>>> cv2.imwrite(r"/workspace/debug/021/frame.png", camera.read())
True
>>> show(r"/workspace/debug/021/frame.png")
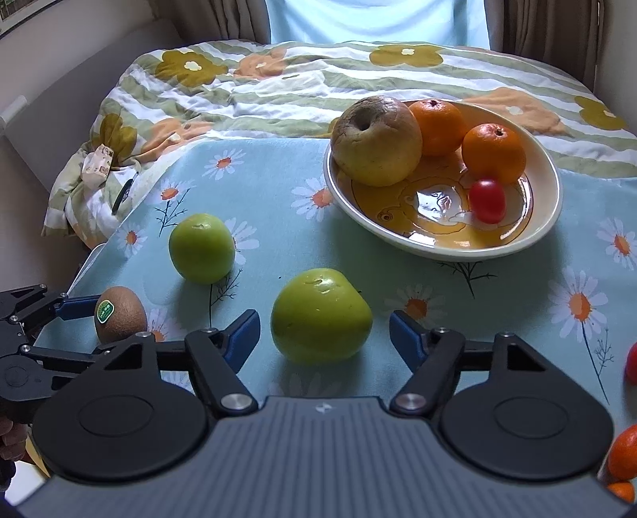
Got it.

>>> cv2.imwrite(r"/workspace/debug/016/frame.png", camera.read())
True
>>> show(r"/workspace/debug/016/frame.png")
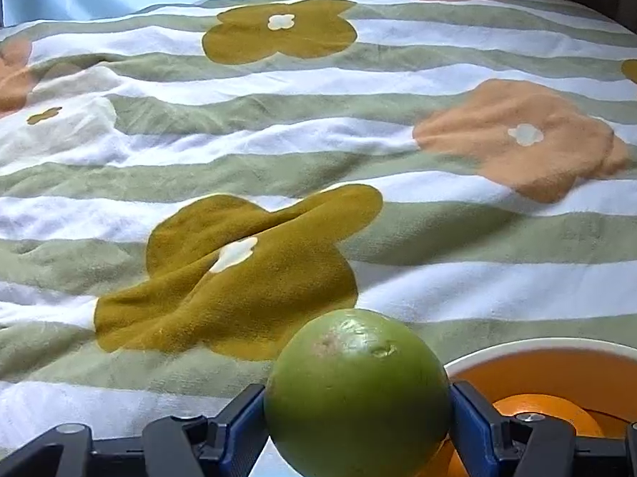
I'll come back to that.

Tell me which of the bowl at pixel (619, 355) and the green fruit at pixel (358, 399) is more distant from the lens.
The bowl
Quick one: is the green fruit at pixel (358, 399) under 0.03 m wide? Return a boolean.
False
